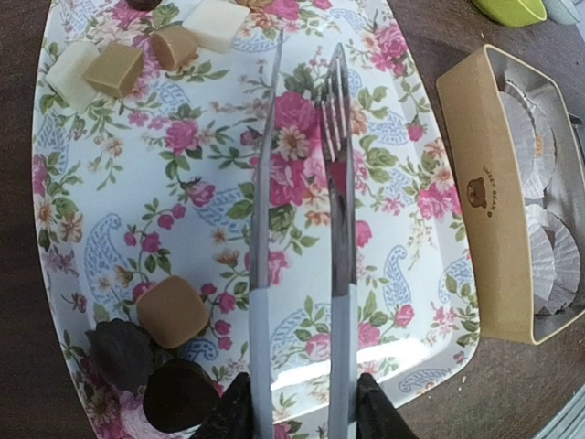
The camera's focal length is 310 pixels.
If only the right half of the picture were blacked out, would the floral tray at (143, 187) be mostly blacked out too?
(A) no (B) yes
A
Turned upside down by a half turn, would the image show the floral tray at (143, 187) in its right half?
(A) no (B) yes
B
